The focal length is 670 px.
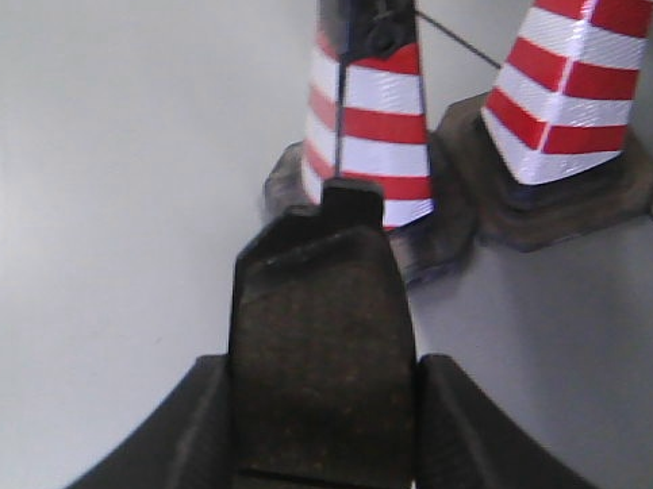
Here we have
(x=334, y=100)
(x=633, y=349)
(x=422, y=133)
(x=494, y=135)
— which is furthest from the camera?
(x=494, y=135)

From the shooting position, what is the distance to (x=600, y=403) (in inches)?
44.48

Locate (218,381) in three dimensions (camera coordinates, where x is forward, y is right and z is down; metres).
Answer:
(0.109, -0.018, 0.022)

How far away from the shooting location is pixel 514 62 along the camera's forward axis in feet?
3.77

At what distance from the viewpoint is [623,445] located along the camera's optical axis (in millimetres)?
1096

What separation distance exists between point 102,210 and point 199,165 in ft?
0.71

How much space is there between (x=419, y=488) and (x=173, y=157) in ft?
4.50

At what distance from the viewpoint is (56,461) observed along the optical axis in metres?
1.14

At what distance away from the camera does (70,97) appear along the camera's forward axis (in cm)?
152.2

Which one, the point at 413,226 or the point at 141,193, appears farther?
the point at 141,193

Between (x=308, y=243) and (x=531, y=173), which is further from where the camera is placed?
(x=531, y=173)

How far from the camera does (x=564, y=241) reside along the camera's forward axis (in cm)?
127.3

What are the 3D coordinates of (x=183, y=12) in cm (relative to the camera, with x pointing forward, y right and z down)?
(163.4, -35.1, -56.8)

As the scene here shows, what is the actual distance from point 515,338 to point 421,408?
1130 mm

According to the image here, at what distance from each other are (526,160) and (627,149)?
26.9 cm

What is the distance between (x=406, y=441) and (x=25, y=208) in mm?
1425

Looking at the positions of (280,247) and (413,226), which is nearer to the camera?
(280,247)

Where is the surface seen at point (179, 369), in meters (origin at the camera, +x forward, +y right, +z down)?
(1.196, -0.263, 0.224)

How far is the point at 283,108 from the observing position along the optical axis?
1.47 m

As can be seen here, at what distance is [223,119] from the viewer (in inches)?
57.79

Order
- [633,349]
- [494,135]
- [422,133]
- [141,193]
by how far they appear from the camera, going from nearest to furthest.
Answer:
[422,133] → [633,349] → [494,135] → [141,193]

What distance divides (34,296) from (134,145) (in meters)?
0.38

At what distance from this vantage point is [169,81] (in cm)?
152.9
